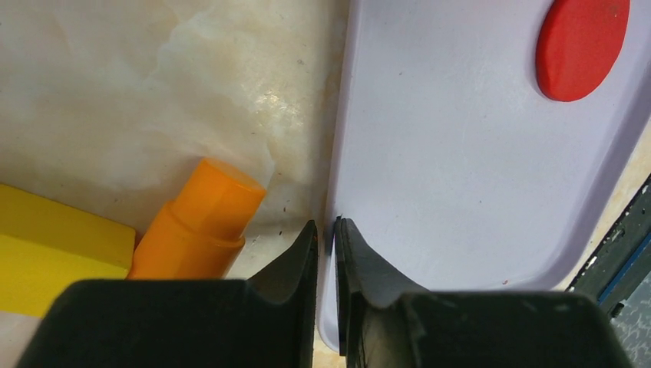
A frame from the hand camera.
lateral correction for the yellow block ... left by 0.077 metres
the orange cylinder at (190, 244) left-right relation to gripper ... left
